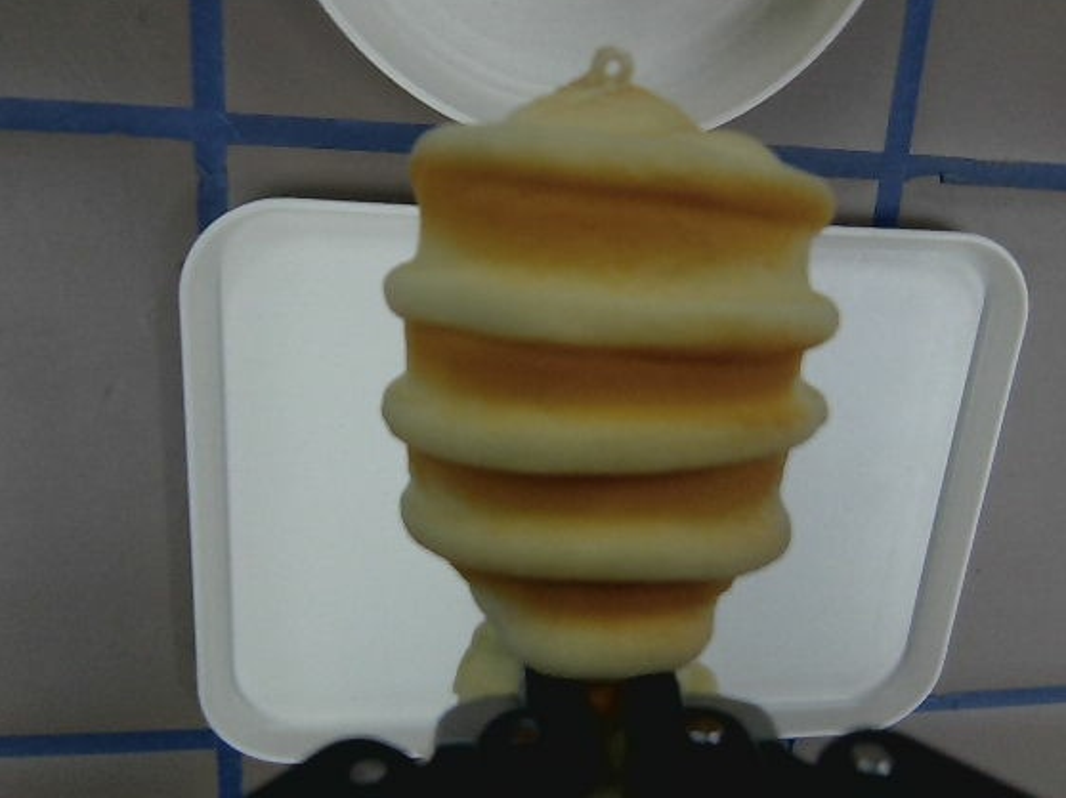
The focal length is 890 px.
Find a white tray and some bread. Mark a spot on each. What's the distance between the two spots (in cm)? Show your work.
White tray: at (333, 627), depth ≈ 34.6 cm
Bread: at (600, 405), depth ≈ 12.4 cm
Offset across the image ≈ 13.3 cm
Depth offset = 34.6 − 12.4 = 22.2 cm
Total distance = √(offset across the image² + depth offset²) = √(13.3² + 22.2²) = 25.9 cm
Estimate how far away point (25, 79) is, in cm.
27.4
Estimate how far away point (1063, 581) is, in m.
0.395
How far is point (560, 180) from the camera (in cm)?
12.2
